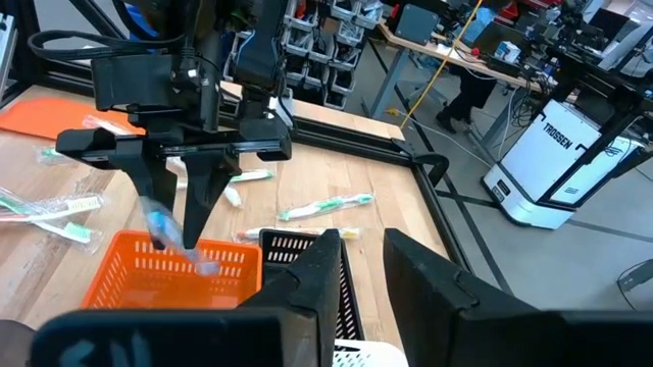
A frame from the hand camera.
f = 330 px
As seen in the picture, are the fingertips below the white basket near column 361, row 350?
No

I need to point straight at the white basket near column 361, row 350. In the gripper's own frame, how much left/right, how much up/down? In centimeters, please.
Right by 2.0cm, down by 18.9cm

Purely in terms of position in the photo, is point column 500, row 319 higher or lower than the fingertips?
Lower

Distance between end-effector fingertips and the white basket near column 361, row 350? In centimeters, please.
23.1cm

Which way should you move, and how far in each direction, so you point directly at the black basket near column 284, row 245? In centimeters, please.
Left by 6.7cm, down by 16.4cm

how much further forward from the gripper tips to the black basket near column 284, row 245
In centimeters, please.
27.2cm

